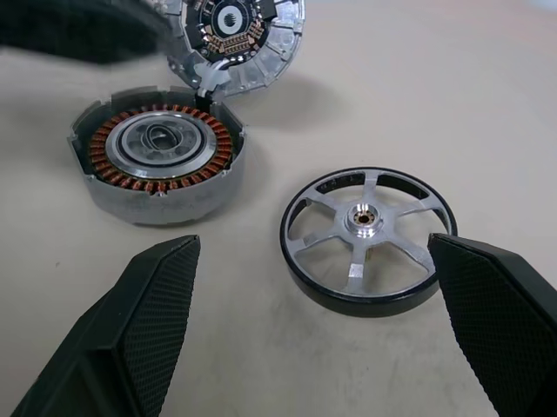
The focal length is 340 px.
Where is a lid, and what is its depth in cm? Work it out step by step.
Position in the image: (235, 45)
Endpoints: (172, 49), (297, 49)
Apparent size = 297 - 172 = 125 px
True size ≈ 7.8 cm
Distance = focal length * true size / apparent size = 340 * 7.8 / 125 = 21.2 cm
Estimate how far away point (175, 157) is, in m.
0.183
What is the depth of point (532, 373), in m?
0.062
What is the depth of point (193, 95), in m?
0.216
